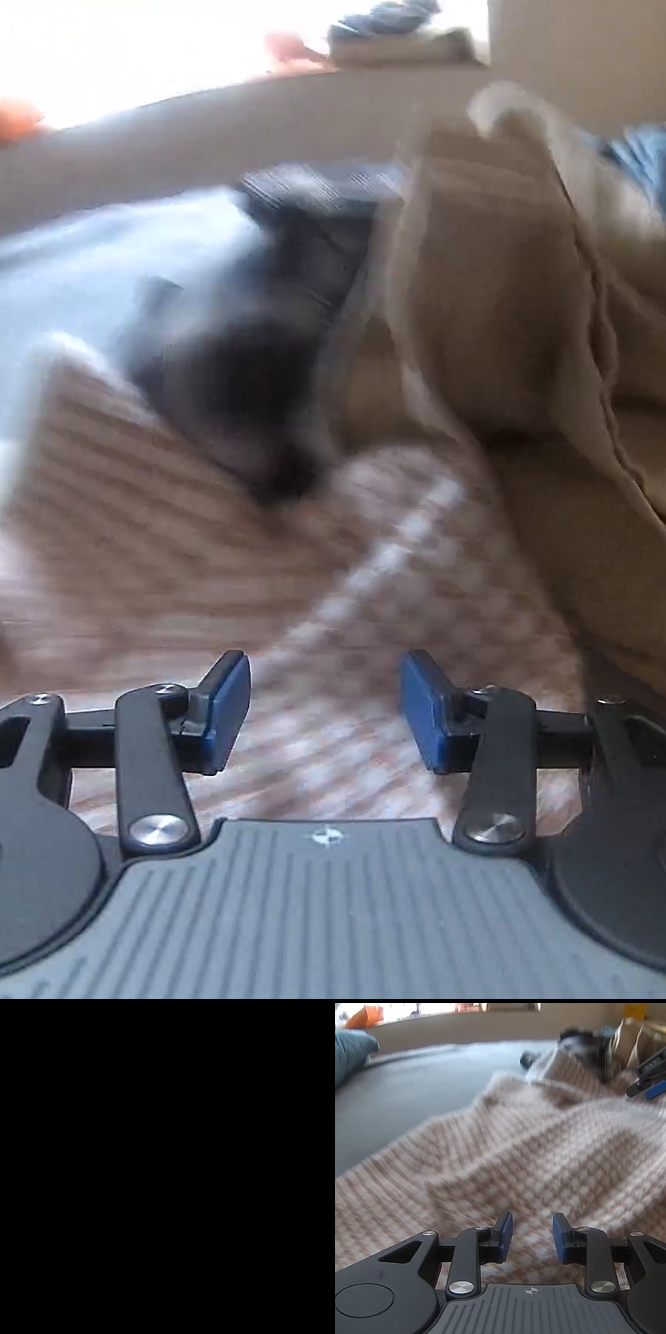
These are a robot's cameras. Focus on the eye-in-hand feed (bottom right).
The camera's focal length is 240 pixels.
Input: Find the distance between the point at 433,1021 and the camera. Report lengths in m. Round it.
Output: Approximately 1.26m
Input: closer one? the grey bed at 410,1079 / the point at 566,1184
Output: The point at 566,1184
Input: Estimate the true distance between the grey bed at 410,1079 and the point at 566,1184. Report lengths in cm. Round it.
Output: Approximately 47cm
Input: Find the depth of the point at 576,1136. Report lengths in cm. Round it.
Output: Approximately 25cm
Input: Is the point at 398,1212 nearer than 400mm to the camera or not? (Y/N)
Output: Y
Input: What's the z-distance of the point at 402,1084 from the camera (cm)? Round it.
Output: Approximately 48cm
